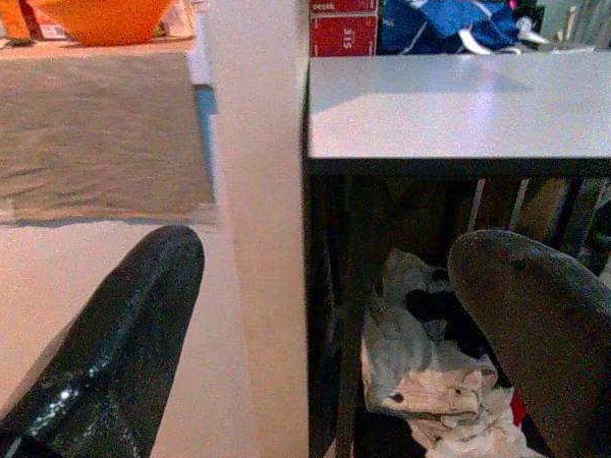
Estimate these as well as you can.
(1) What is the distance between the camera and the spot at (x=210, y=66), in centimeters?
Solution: 43.0 cm.
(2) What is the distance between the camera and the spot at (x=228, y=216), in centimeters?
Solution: 53.1 cm.
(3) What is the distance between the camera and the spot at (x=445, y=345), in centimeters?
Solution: 73.9 cm.
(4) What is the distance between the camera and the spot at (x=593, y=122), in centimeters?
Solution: 41.8 cm.
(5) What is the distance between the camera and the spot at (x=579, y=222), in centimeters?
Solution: 102.5 cm.
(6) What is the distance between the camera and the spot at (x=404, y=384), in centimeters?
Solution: 69.4 cm.
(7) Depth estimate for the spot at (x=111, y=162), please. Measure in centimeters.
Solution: 49.2 cm.
